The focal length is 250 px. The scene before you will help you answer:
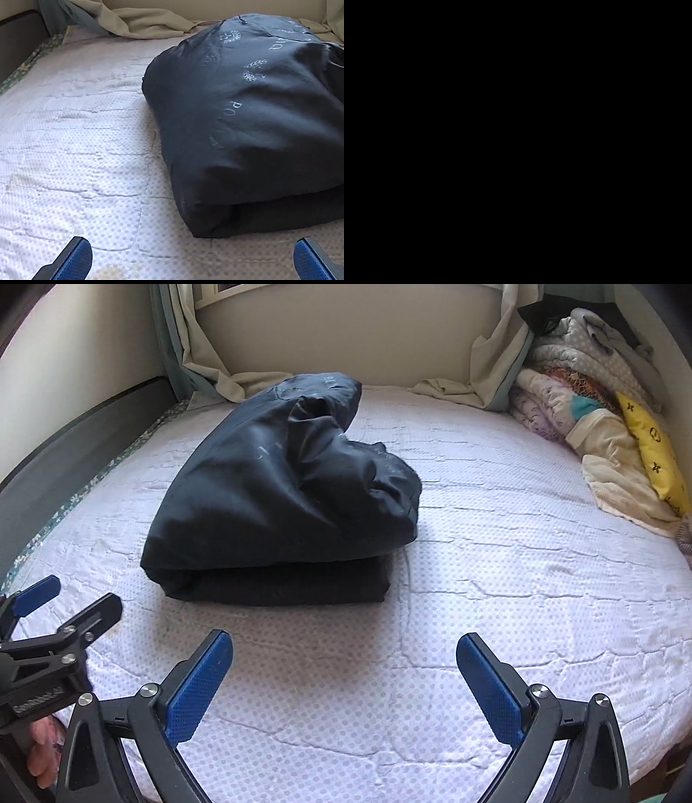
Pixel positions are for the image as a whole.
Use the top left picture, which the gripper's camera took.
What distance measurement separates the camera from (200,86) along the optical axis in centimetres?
25.1

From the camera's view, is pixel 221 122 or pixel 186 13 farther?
pixel 186 13

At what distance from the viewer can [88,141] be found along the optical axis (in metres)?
0.382

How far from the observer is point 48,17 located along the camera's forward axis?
0.968 meters

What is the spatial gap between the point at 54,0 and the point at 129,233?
1.099m

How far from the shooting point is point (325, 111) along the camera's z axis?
17.5 centimetres

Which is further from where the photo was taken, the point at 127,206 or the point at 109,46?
the point at 109,46

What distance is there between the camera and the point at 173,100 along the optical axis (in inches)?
11.20

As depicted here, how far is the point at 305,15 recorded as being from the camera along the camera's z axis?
86.6 centimetres

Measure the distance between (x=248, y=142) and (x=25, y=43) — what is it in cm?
106.2

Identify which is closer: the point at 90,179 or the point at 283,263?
the point at 283,263

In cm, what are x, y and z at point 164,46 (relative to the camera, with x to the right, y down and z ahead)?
(-2.7, -29.6, 73.9)

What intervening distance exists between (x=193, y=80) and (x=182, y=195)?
135 mm

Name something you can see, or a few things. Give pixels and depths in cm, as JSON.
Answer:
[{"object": "white quilted mattress", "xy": [38, 153], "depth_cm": 37.3}]

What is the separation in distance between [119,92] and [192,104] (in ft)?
1.031

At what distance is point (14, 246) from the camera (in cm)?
22.9

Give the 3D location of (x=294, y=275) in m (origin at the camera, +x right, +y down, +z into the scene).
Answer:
(0.110, 0.120, 0.178)

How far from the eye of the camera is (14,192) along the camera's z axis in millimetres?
303
